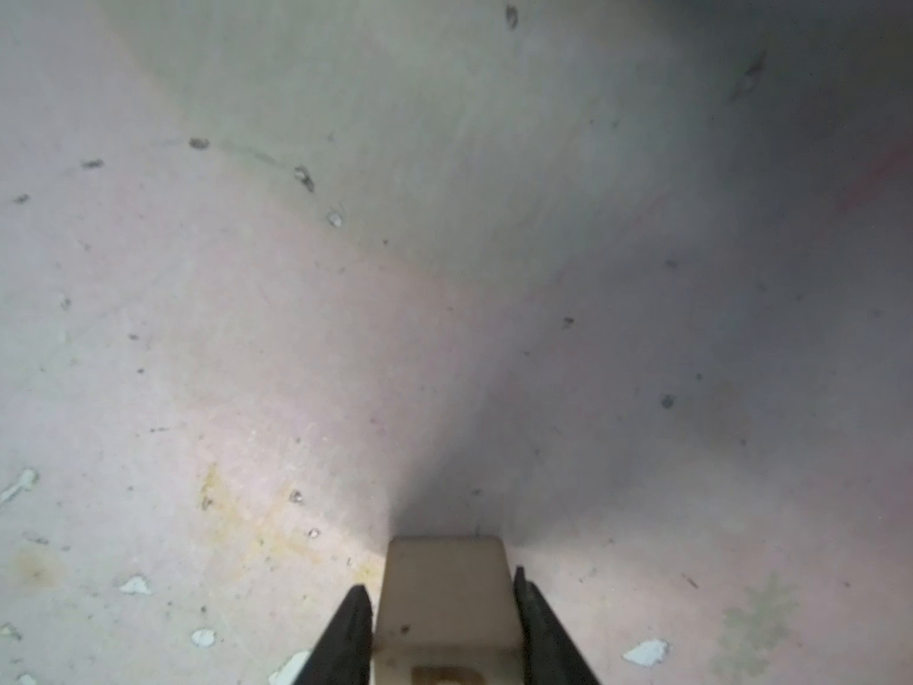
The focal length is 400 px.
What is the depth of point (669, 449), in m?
0.098
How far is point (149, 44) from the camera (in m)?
0.075
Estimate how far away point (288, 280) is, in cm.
8.7
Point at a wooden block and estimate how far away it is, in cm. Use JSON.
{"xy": [449, 632], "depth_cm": 7.7}
